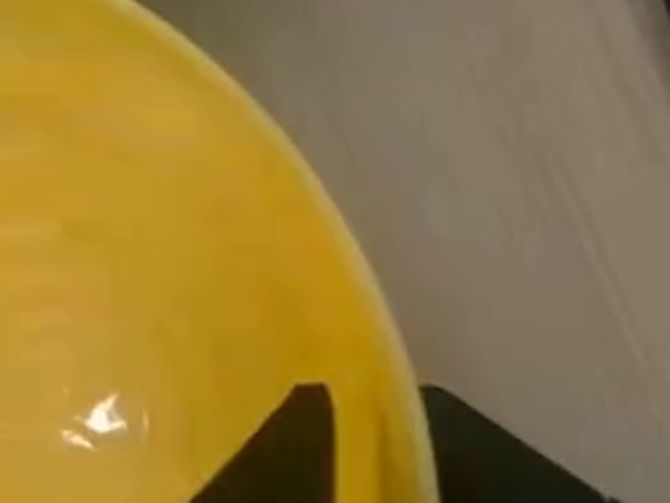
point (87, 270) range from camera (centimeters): 13.8
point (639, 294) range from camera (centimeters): 21.6
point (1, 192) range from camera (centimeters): 13.2
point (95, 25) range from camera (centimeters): 10.1
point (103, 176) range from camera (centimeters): 13.0
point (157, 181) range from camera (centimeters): 12.7
